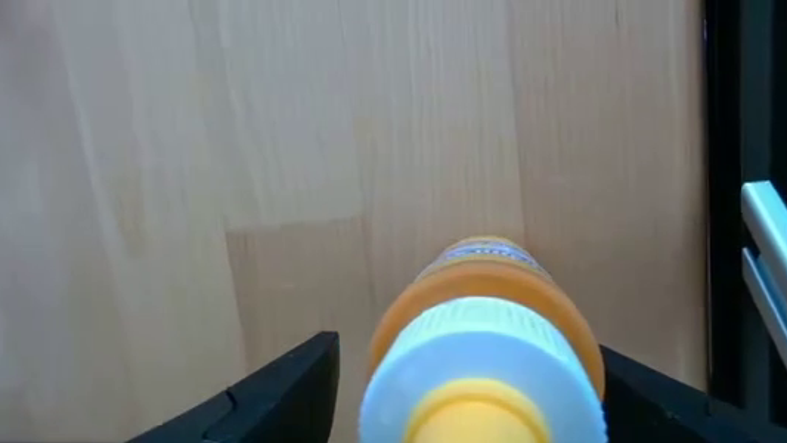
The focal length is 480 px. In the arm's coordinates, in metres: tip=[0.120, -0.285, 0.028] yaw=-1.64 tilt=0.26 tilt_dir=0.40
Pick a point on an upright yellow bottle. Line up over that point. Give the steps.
Upright yellow bottle: at (480, 399)
Spot straight below the gripper: (447, 354)
Offset right in the image ~ 0.006 m
Offset up in the image ~ 0.010 m (measured in the arm's xy plane; from this camera angle, the point appears below the landing spot)
Image right, in the arm's axes = (cos(yaw), sin(yaw)) = (cos(-1.64), sin(-1.64)) = (-0.069, -0.998)
Image up, in the arm's axes = (-sin(yaw), cos(yaw)) = (0.998, -0.069)
Move = offset right * image right + offset up * image up = 0.006 * (-0.069, -0.998) + 0.010 * (0.998, -0.069) = (0.010, -0.007) m
Target = tip + move = (0.120, -0.285) + (0.010, -0.007) = (0.130, -0.292) m
Length of the move = sqrt(0.010**2 + (-0.007)**2) = 0.012 m
Lined up already (within 0.02 m)? 0.012 < 0.02, so yes
